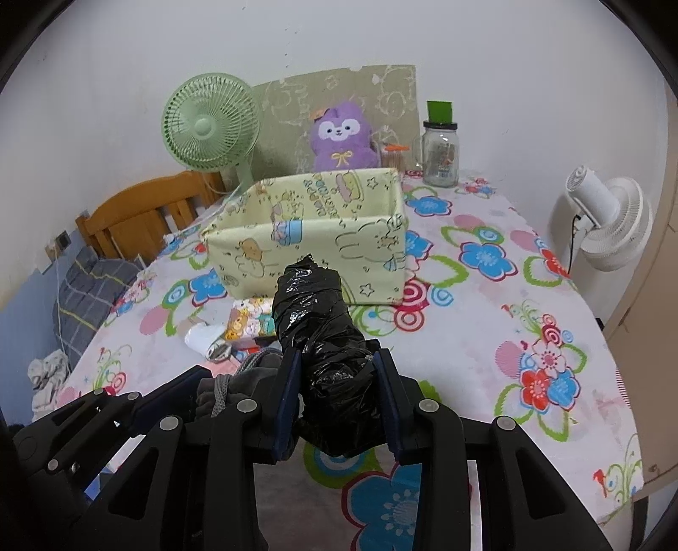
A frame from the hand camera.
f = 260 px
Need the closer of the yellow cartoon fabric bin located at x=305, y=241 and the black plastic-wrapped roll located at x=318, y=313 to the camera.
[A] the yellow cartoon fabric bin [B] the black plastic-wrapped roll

B

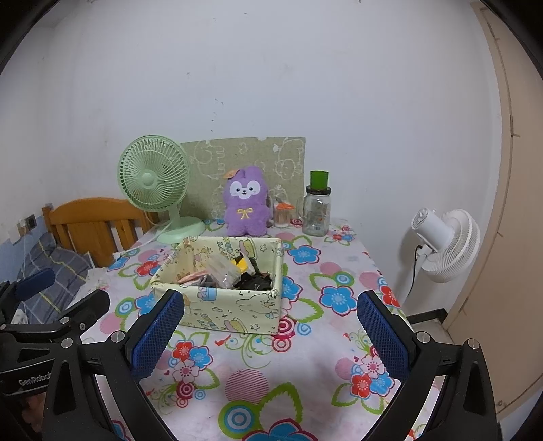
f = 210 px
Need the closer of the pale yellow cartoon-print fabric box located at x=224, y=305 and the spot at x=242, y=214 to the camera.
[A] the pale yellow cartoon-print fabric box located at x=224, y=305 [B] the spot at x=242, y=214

A

